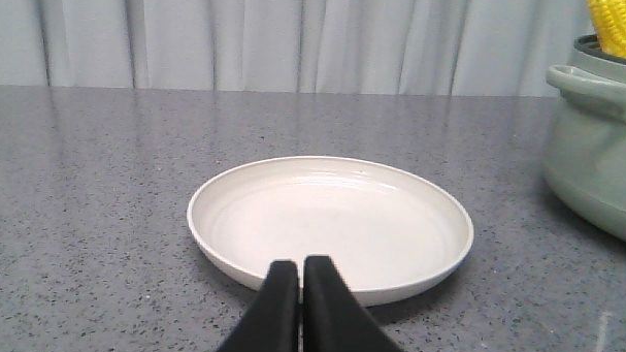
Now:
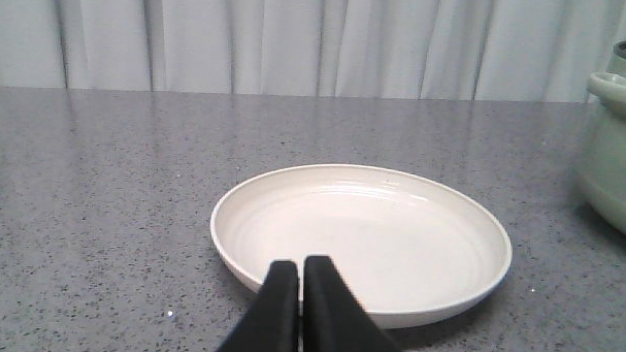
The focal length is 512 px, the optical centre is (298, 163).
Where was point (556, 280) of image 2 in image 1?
[517, 262]
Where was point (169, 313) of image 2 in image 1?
[147, 297]
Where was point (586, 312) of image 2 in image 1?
[543, 290]
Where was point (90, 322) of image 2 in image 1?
[69, 306]
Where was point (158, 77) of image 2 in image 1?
[140, 75]
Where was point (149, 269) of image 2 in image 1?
[128, 257]
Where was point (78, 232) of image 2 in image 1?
[59, 223]
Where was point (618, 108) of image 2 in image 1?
[575, 99]
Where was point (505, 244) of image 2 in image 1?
[468, 228]
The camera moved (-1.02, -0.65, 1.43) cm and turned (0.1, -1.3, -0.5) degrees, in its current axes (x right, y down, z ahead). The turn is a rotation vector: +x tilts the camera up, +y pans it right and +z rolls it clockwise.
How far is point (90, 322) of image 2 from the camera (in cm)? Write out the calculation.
Match in image 1: (69, 306)
Lens distortion: small
Corrected for the turn = (69, 306) rotated by (-0.1, 1.3, 0.5) degrees = (81, 304)
Shift in y = 304 − 322 = -18 px
Pixels from centre = 304 − 163 = 141 px
Depth = (focal length × move down − pixels from centre × move ahead) / shift = (512 × (-0.65) − 141 × 1.43) / (-18) = (-332.8 − 201.63) / (-18) = -534.43 / (-18) = 29.7 cm
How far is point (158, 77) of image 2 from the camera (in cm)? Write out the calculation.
Match in image 1: (140, 75)
Lens distortion: small
Corrected for the turn = (140, 75) rotated by (-0.1, 1.3, 0.5) degrees = (153, 75)
Shift in x = 153 − 158 = -5 px, too small to triangulate
Depth ≈ 76.7 cm
